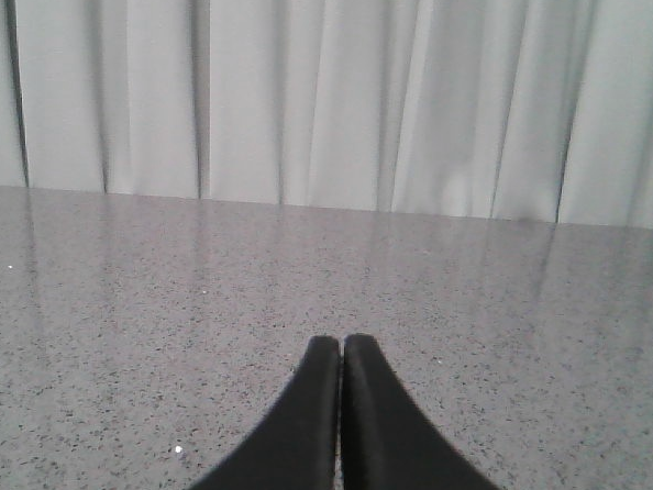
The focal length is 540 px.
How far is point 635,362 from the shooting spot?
411 mm

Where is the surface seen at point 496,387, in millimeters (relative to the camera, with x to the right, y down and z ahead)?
(111, 93, 365)

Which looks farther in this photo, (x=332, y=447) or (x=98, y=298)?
(x=98, y=298)

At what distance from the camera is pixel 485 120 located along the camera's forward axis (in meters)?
0.761

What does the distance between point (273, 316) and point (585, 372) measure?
0.757ft

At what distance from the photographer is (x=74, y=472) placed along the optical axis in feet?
0.870

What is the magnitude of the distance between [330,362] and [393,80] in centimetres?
69.1

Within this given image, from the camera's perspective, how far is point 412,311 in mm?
468

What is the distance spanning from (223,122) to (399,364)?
1.541ft

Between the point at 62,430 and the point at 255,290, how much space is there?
21.4 cm

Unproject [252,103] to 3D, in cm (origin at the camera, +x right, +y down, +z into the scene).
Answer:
(-10.1, -19.2, 72.7)

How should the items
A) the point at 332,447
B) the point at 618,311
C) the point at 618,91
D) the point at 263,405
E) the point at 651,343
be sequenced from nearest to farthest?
1. the point at 332,447
2. the point at 263,405
3. the point at 651,343
4. the point at 618,311
5. the point at 618,91

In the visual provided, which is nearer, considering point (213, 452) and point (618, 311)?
point (213, 452)

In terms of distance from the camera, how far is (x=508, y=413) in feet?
1.111

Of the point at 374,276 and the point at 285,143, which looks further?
the point at 285,143

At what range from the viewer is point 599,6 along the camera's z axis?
0.702 m

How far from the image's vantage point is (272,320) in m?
0.432

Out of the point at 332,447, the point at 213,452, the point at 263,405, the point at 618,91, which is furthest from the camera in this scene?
the point at 618,91

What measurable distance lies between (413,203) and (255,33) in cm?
31.6

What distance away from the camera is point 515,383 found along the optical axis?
0.371m

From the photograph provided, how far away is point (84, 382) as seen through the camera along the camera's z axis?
33.5 centimetres

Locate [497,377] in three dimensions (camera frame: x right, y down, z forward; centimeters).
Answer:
(11.6, 9.0, 37.7)

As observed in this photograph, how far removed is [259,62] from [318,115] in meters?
0.104
